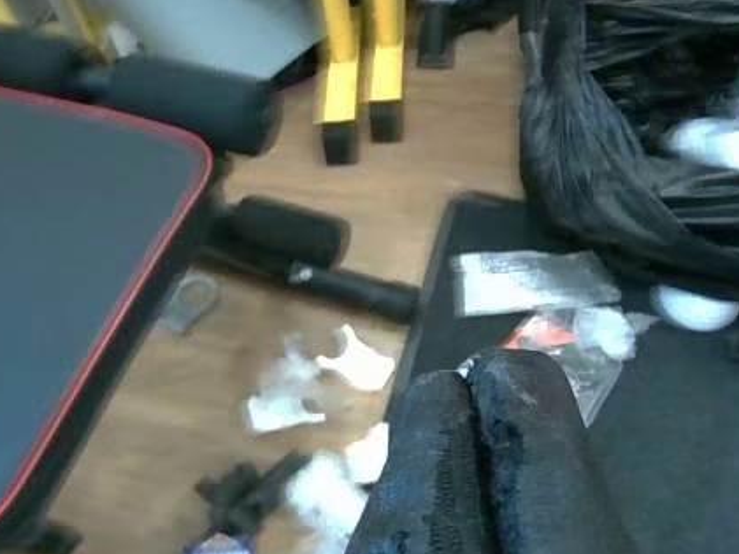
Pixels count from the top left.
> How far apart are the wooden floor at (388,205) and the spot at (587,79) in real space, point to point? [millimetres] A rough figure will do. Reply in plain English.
About 343 mm apart.
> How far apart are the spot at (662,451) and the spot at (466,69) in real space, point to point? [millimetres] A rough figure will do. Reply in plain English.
About 665 mm apart.
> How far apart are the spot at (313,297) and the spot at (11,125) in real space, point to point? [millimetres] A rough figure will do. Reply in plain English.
About 472 mm apart.
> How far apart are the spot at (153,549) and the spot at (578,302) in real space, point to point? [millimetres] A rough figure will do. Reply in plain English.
About 542 mm apart.
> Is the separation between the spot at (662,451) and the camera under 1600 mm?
Yes.
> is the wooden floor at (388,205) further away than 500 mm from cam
Yes.
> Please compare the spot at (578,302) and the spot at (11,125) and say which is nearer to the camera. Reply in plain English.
The spot at (11,125), I think.
